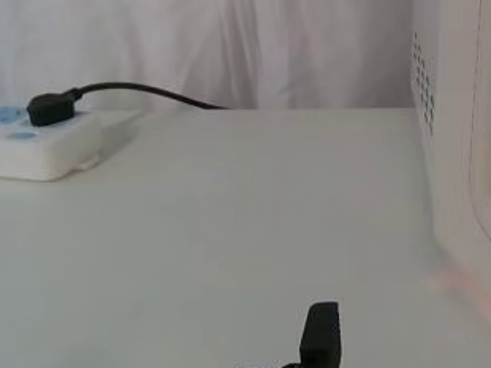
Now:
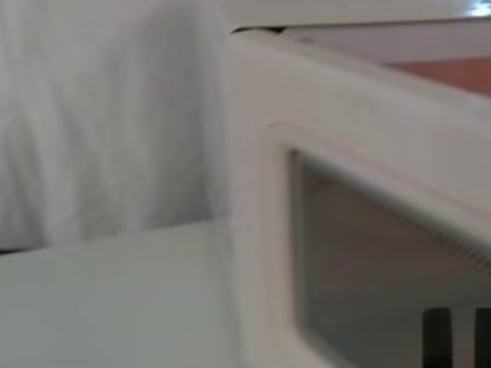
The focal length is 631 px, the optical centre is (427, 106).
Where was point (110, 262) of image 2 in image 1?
[311, 129]
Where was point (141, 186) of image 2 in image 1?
[348, 66]
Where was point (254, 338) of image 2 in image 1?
[447, 206]
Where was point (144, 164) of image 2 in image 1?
[353, 43]
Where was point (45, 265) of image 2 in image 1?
[253, 123]
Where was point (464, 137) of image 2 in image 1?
out of view
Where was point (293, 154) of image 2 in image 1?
out of view
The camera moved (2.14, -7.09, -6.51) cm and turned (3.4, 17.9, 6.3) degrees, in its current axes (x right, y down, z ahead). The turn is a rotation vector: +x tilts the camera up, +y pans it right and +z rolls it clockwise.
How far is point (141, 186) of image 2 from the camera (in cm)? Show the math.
Same point in image 1: (348, 66)
Lens distortion: small
Corrected for the turn = (348, 66) rotated by (-3.4, -17.9, -6.3) degrees = (131, 123)
Disparity in y = 123 - 186 = -63 px
Pixels from centre = 123 - 106 = 17 px
Depth = (focal length × move down - pixels from centre × move ahead) / disparity = (631 × (-7.09) - 17 × (-6.51)) / (-63) = (-4473.79 - (-110.67)) / (-63) = -4363.12 / (-63) = 69.3 cm
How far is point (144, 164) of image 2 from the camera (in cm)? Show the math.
Same point in image 1: (353, 43)
Lens distortion: small
Corrected for the turn = (353, 43) rotated by (-3.4, -17.9, -6.3) degrees = (134, 98)
Disparity in y = 98 - 164 = -66 px
Pixels from centre = 98 - 106 = -8 px
Depth = (focal length × move down - pixels from centre × move ahead) / disparity = (631 × (-7.09) - (-8) × (-6.51)) / (-66) = (-4473.79 - 52.08) / (-66) = -4525.87 / (-66) = 68.6 cm
